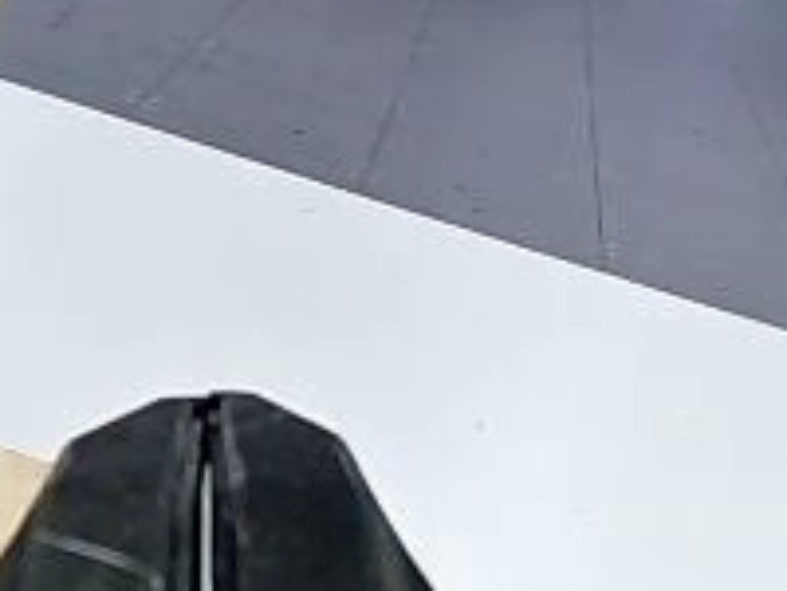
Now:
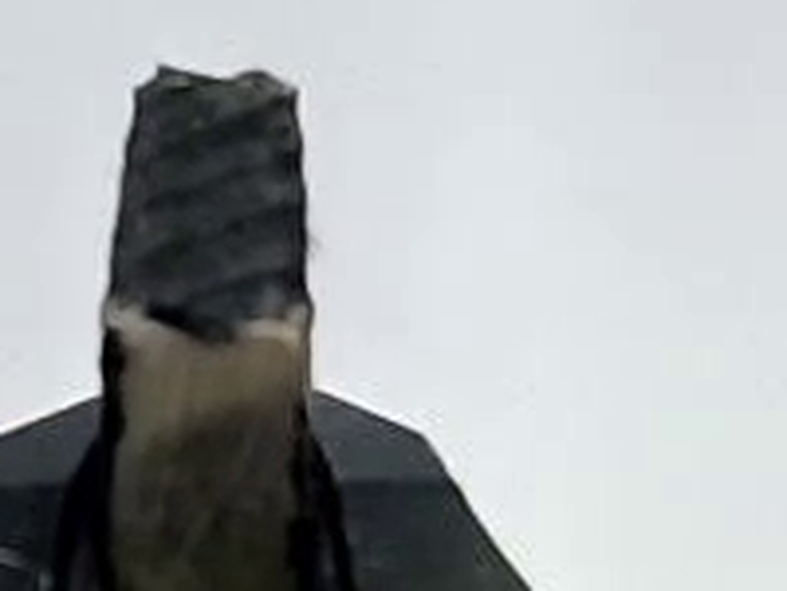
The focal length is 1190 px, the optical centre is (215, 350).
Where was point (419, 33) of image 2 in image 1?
[669, 386]
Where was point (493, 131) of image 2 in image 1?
[738, 500]
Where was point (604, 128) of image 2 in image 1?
out of view
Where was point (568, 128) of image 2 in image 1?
out of view
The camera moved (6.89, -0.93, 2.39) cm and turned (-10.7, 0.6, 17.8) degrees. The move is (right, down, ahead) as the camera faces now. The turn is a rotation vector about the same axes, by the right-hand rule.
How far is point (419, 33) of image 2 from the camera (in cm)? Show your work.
In image 1: (669, 386)
Lens distortion: small
Without the rotation = (669, 386) rotated by (10.7, -0.6, -17.8) degrees = (619, 24)
Parallax in x = 619 - 419 = 200 px
Pixels from centre = 619 - 215 = 404 px
Depth = (focal length * move right - pixels from centre * move ahead) / parallax = (1190 * 6.89 - 404 * 2.39) / 200 = (8199.1 - 965.56) / 200 = 7233.54 / 200 = 36.2 cm
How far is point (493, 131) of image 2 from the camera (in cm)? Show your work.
In image 1: (738, 500)
Lens distortion: small
Without the rotation = (738, 500) rotated by (10.7, -0.6, -17.8) degrees = (713, 115)
Parallax in x = 713 - 493 = 220 px
Pixels from centre = 713 - 215 = 498 px
Depth = (focal length * move right - pixels from centre * move ahead) / parallax = (1190 * 6.89 - 498 * 2.39) / 220 = (8199.1 - 1190.22) / 220 = 7008.88 / 220 = 31.9 cm
